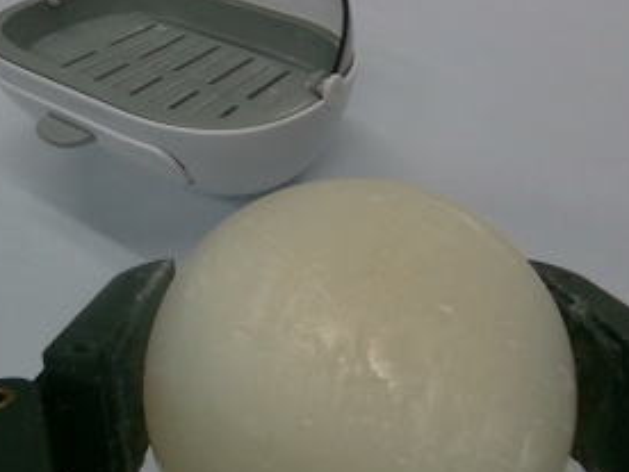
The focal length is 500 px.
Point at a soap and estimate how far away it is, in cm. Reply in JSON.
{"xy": [361, 375], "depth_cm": 6.7}
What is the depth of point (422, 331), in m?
0.070
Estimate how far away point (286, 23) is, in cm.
18.2
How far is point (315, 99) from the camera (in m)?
0.153
